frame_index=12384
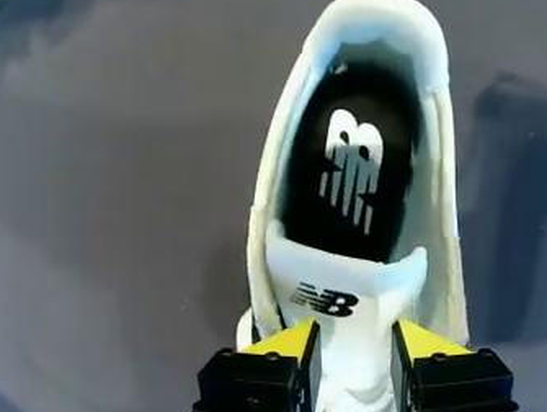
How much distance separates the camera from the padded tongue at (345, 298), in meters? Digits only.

0.105

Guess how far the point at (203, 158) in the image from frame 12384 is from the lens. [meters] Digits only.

0.220

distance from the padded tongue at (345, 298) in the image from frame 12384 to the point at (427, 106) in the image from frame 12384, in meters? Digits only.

0.073

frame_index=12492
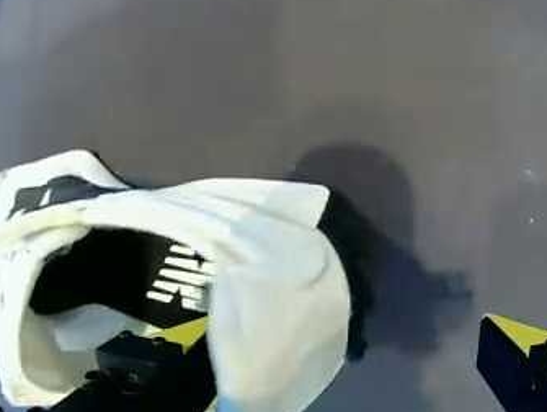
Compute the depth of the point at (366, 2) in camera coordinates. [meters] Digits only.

0.160

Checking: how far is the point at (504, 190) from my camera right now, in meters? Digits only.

0.152

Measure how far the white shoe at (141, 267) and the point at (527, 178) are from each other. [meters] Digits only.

0.206

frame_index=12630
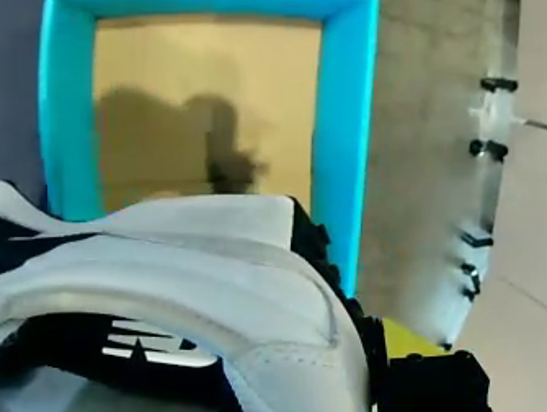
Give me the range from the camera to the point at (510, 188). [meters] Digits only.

1.367

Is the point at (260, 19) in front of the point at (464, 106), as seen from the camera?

yes

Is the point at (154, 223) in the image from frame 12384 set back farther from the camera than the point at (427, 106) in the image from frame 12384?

yes

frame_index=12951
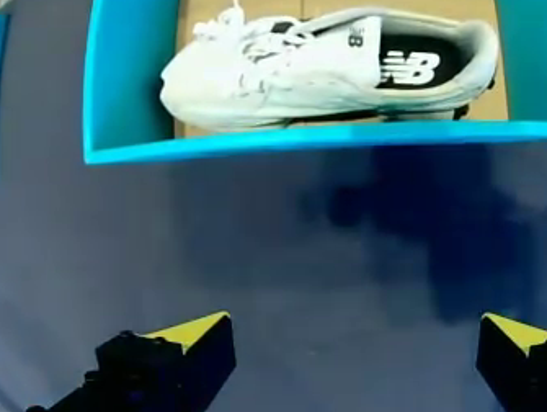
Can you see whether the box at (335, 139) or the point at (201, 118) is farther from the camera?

point at (201, 118)

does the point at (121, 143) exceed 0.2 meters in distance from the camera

yes

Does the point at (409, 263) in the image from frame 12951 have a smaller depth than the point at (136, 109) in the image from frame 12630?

yes

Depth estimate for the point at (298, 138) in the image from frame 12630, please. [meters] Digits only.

0.436

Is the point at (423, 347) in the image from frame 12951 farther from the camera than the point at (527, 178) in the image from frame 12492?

yes

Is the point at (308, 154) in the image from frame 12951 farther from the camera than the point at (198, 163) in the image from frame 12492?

yes

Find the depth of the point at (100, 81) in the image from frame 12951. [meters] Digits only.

0.237

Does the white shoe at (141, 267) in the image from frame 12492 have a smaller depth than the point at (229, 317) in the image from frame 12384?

yes

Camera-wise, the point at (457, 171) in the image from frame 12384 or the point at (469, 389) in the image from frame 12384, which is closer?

point at (469, 389) in the image from frame 12384

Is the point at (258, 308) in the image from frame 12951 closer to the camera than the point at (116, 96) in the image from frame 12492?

no

